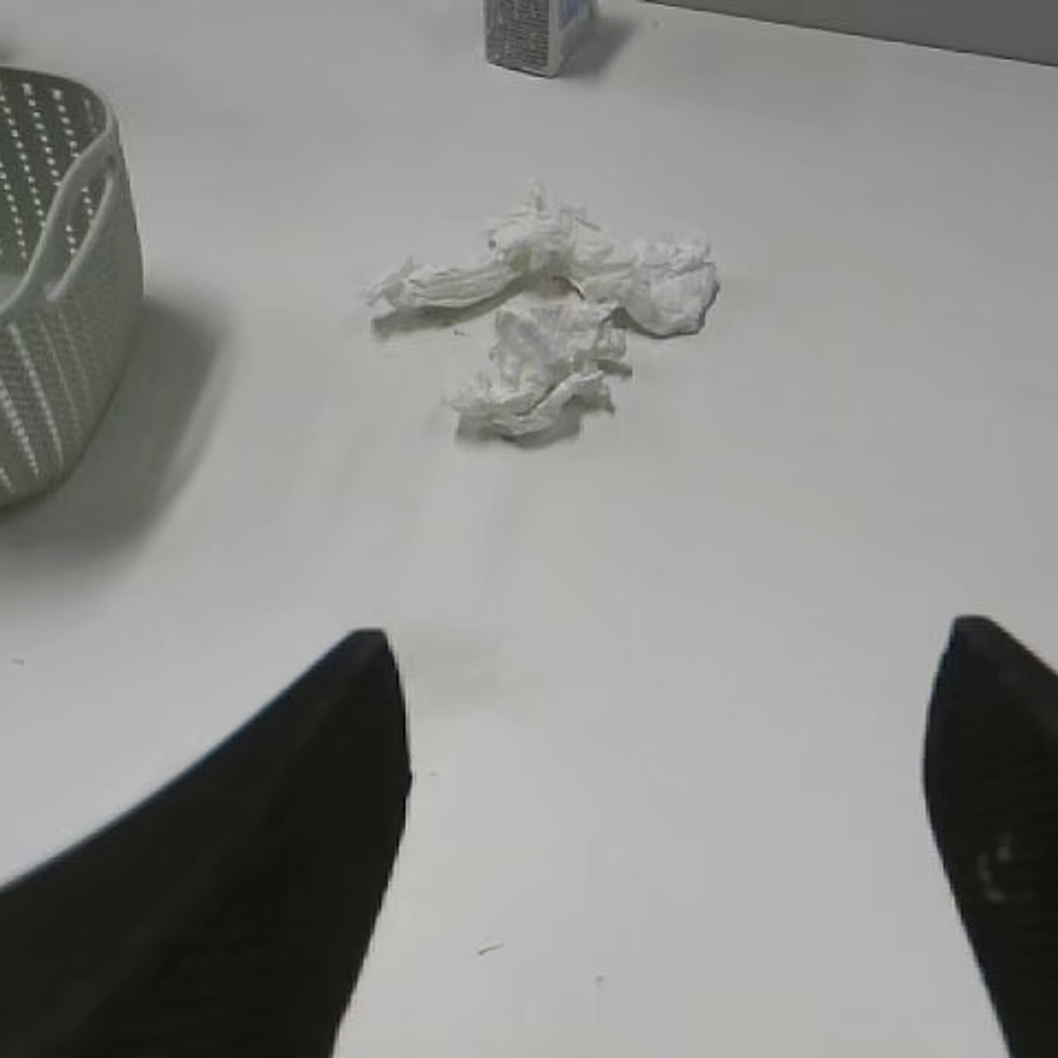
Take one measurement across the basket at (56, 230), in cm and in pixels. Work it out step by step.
Actual span ≈ 13.8 cm
Edge pixels: (59, 78), (59, 481)
Span in the image = 481 - 78 = 403 px
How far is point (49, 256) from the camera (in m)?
0.321
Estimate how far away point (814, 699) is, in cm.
34.4
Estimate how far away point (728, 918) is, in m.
0.297
